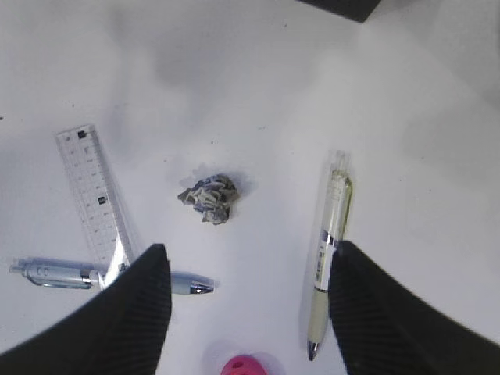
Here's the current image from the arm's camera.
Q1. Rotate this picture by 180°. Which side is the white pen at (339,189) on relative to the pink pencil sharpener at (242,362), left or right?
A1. left

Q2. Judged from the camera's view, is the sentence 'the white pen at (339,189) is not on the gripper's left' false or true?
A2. true

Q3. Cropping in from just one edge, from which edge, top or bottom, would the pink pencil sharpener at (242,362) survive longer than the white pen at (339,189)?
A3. top

